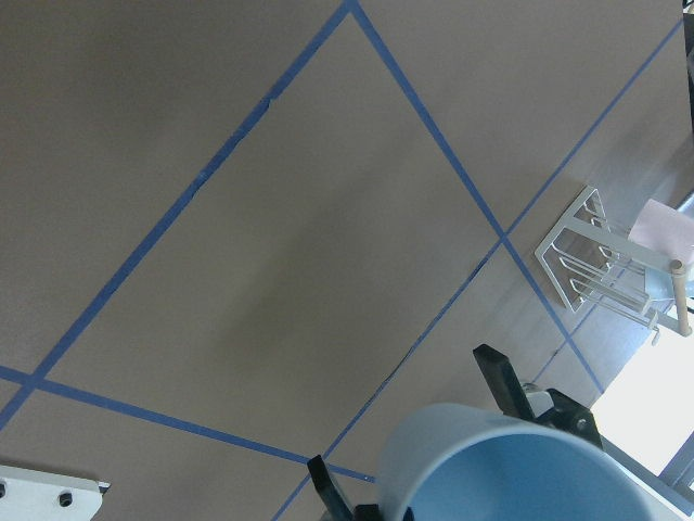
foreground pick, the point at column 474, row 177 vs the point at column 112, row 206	The point at column 112, row 206.
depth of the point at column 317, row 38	41 centimetres.
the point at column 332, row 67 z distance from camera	42 centimetres.
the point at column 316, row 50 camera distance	41 centimetres.
